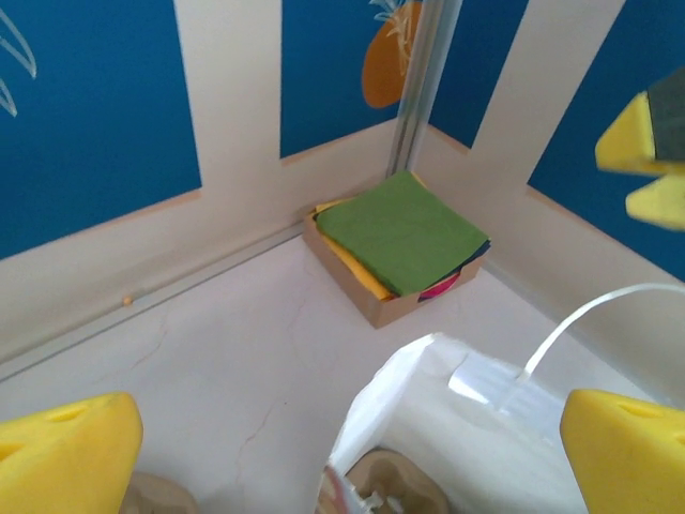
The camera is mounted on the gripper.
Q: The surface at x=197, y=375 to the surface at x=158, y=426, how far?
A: approximately 7 cm
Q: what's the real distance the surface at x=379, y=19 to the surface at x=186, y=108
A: approximately 30 cm
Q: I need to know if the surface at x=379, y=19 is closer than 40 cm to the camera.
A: no
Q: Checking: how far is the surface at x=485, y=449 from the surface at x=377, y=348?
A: approximately 25 cm
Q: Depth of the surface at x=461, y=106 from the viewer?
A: approximately 69 cm
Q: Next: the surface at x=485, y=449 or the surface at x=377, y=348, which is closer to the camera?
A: the surface at x=485, y=449
